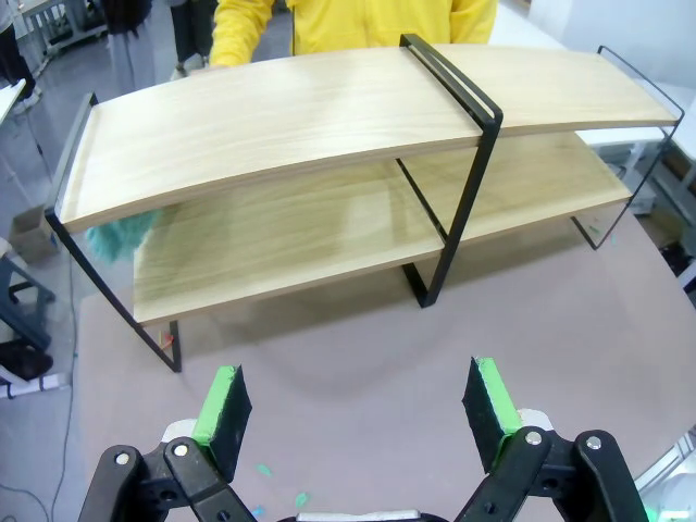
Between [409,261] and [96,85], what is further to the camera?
[96,85]

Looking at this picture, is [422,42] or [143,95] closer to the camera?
[143,95]

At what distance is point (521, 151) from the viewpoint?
2.023 feet

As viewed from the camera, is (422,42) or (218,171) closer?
(218,171)

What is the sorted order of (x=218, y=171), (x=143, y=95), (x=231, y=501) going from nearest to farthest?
1. (x=231, y=501)
2. (x=218, y=171)
3. (x=143, y=95)

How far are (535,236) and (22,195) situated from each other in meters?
2.497

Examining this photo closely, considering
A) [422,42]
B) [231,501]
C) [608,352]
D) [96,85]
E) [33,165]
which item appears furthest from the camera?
[96,85]

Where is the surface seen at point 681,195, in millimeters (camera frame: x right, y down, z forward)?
(1820, -391, 1575)

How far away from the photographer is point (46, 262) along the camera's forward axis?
149.3 centimetres

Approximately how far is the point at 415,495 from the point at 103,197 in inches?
19.97

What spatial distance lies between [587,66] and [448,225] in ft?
1.159

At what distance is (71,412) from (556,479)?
1576 mm

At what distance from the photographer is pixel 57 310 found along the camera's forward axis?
53.47 inches

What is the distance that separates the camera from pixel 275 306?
0.622 metres

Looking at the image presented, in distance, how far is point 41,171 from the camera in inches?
71.51

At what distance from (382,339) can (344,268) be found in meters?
0.172

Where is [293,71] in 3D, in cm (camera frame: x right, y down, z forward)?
(-6.1, -21.8, 40.1)

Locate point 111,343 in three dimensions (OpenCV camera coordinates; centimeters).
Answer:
(-39.4, 12.7, 56.9)

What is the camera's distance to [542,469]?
0.085 m

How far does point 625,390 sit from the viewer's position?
540mm

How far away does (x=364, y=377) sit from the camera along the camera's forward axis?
0.560 meters

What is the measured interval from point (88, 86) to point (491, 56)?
3103mm

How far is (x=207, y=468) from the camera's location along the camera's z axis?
0.274ft
